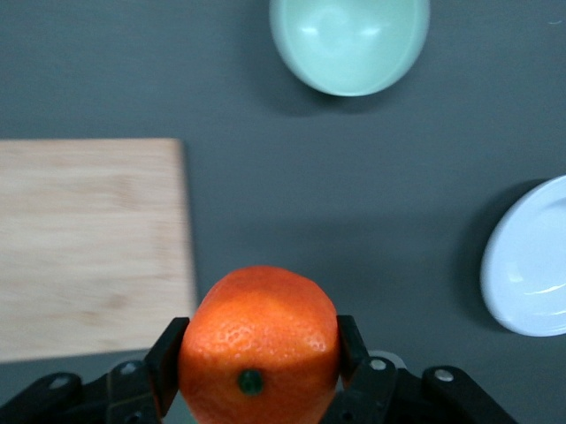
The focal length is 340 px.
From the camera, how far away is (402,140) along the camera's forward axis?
391 millimetres

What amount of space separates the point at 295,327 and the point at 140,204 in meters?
0.281

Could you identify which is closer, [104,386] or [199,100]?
[104,386]

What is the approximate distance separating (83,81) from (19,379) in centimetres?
34.6

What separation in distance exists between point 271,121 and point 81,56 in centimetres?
19.2

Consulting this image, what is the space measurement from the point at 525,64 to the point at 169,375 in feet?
1.556

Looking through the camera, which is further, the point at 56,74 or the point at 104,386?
the point at 56,74

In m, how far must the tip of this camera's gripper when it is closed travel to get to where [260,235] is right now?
0.235

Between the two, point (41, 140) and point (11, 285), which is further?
point (11, 285)

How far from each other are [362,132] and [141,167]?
0.782 ft

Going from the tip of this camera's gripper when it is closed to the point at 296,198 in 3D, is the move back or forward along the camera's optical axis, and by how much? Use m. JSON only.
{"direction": "forward", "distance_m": 0.226}

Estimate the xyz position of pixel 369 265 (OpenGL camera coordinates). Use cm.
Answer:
(10.4, -6.2, -42.5)

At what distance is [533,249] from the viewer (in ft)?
1.470

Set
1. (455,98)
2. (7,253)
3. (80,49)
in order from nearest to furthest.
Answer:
(80,49), (7,253), (455,98)

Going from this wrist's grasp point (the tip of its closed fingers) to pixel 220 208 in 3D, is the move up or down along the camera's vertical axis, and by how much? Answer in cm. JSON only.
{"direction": "up", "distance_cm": 7.1}

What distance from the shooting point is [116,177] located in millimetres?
344

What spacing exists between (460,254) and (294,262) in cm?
21.9

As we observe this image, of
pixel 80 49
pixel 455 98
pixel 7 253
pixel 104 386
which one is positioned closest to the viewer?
pixel 104 386

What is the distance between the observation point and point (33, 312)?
0.367m

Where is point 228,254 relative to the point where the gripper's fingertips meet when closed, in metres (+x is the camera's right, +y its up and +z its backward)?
(-0.055, 0.017, -0.230)

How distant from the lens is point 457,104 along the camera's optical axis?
0.390 meters

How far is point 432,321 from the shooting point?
1.517ft

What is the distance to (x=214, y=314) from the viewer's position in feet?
0.423

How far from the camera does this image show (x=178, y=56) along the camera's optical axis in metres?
0.336

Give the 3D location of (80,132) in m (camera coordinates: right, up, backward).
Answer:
(-0.206, 0.083, -0.340)

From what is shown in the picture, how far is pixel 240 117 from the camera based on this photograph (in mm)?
359

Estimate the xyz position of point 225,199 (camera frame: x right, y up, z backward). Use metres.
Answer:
(-0.066, 0.018, -0.378)
